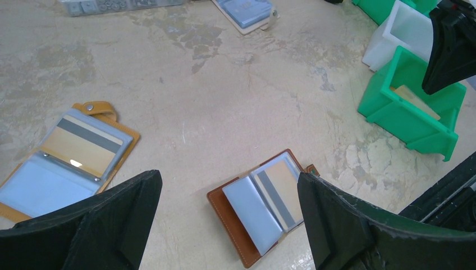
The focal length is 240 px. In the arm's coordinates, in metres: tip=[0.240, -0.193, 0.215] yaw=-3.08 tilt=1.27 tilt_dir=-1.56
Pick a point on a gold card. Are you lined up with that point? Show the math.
Gold card: at (287, 188)
Spot straight below the gripper: (207, 215)
Gap right in the image ≈ 0.114 m
Gap up in the image ≈ 0.038 m
Image right, in the arm's axes = (cos(yaw), sin(yaw)) = (cos(-3.08), sin(-3.08)) = (-0.998, -0.062)
Image up, in the arm's axes = (-sin(yaw), cos(yaw)) = (0.062, -0.998)
Move = gap right × image right + gap up × image up = 0.114 × (-0.998, -0.062) + 0.038 × (0.062, -0.998) = (-0.111, -0.045) m
New position = tip + move = (0.240, -0.193) + (-0.111, -0.045) = (0.129, -0.238) m
Distance to move = √((-0.111)² + (-0.045)²) = 0.120 m
Lined up (within 0.02 m)? 0.120 ≥ 0.02, so no
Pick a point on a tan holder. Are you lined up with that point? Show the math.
Tan holder: at (67, 157)
Spot straight below the gripper: (207, 215)
Gap right in the image ≈ -0.185 m
Gap up in the image ≈ 0.061 m
Image right, in the arm's axes = (cos(yaw), sin(yaw)) = (cos(-3.08), sin(-3.08)) = (-0.998, -0.062)
Image up, in the arm's axes = (-sin(yaw), cos(yaw)) = (0.062, -0.998)
Move = gap right × image right + gap up × image up = -0.185 × (-0.998, -0.062) + 0.061 × (0.062, -0.998) = (0.188, -0.049) m
New position = tip + move = (0.240, -0.193) + (0.188, -0.049) = (0.428, -0.242) m
Distance to move = √(0.188² + (-0.049)²) = 0.194 m
Lined up (within 0.02 m)? 0.194 ≥ 0.02, so no
